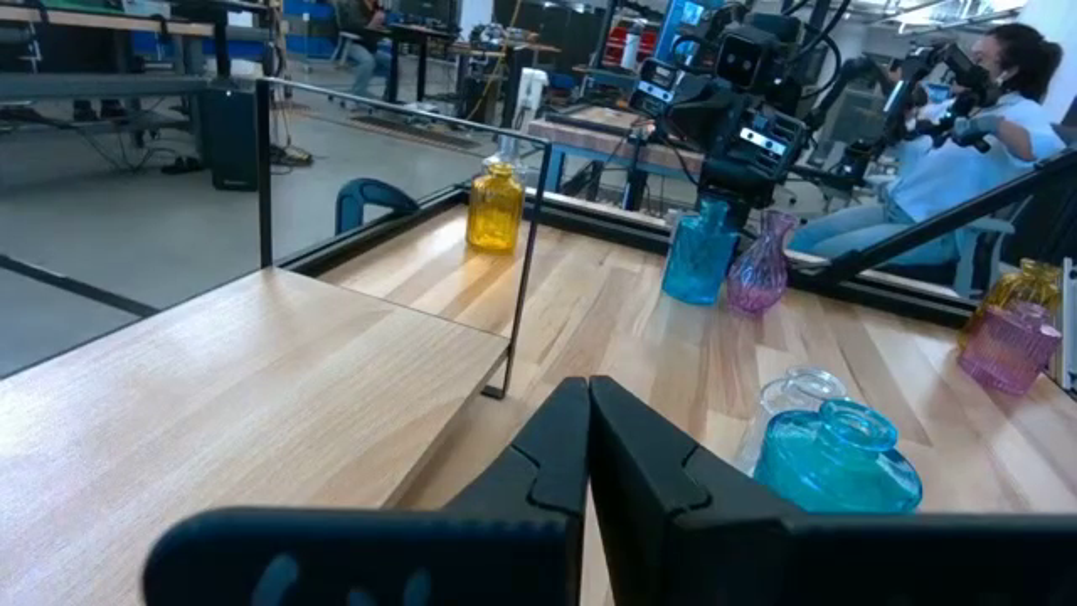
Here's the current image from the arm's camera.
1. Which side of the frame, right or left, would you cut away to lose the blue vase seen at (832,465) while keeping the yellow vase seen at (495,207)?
Right.
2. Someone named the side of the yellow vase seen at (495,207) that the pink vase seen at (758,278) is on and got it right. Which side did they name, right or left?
Right.
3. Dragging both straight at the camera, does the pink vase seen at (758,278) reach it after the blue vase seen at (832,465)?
Yes.
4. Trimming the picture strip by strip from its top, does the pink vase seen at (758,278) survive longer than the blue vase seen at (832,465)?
No.
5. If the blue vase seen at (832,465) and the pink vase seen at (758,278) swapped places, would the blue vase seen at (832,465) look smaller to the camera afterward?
Yes.
